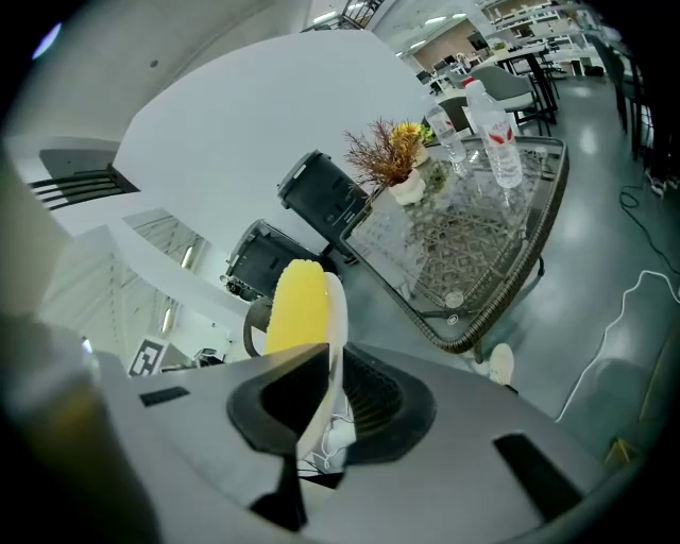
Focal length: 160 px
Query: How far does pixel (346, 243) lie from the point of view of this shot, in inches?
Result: Somewhere near 25.1 in.
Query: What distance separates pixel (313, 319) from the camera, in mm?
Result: Looks like 120 mm.
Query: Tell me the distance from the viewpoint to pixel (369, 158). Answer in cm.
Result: Roughly 36.1 cm.
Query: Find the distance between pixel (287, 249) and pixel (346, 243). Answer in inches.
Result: Somewhere around 38.9 in.
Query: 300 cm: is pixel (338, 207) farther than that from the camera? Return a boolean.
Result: false
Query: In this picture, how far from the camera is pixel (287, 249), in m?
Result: Depth: 1.473 m.
